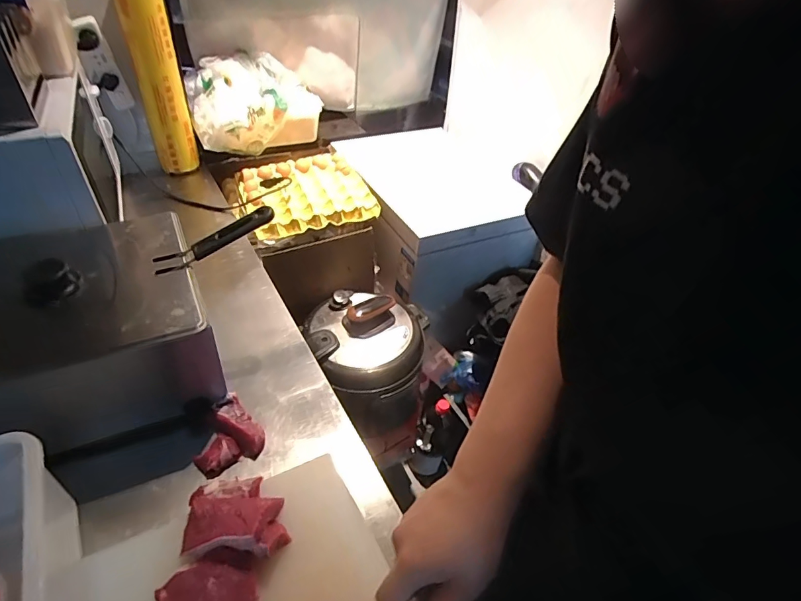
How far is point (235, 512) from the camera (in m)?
0.468
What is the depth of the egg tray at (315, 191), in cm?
107.8
